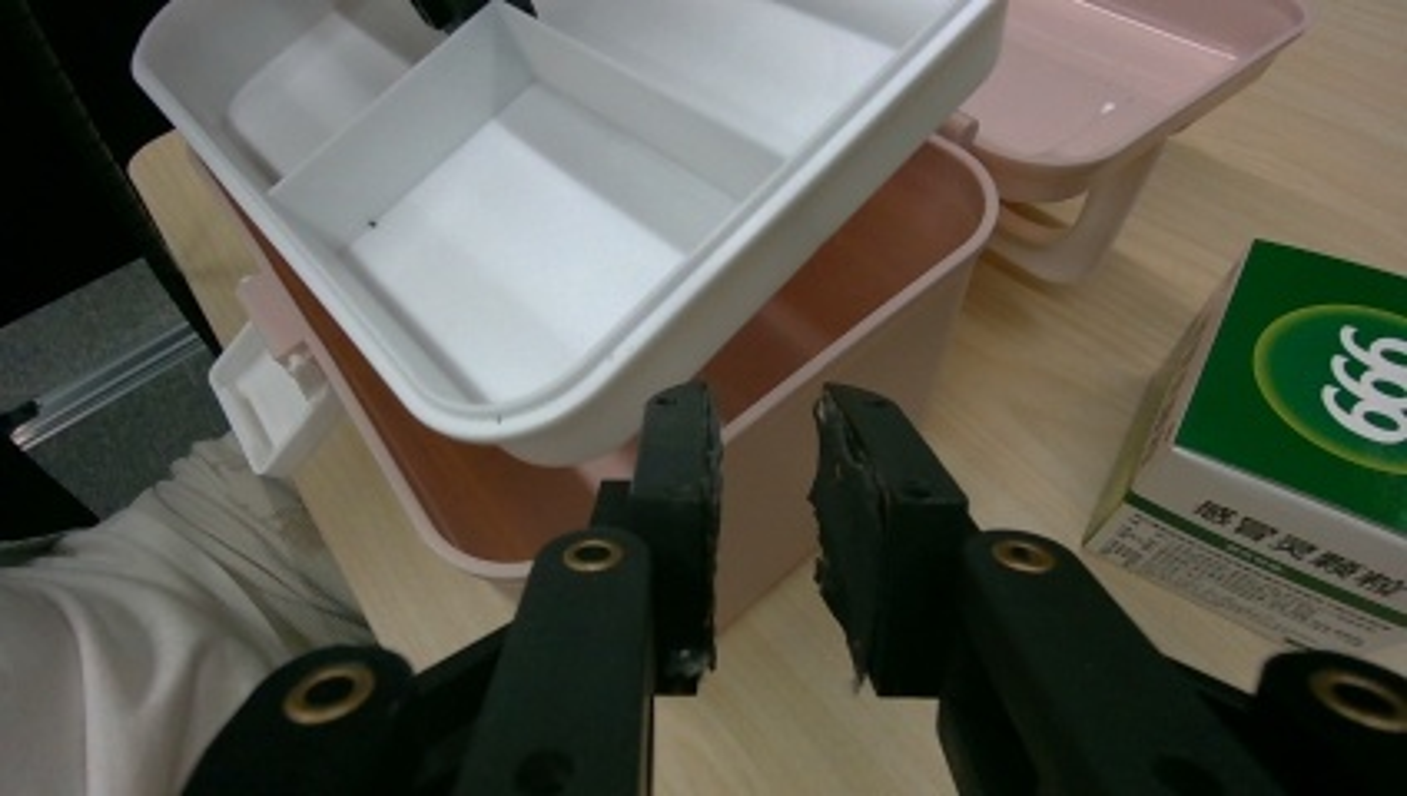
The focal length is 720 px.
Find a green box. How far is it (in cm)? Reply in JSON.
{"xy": [1252, 505], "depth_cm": 18.7}
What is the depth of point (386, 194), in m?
0.20
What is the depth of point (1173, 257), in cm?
31.4
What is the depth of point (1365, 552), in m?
0.18
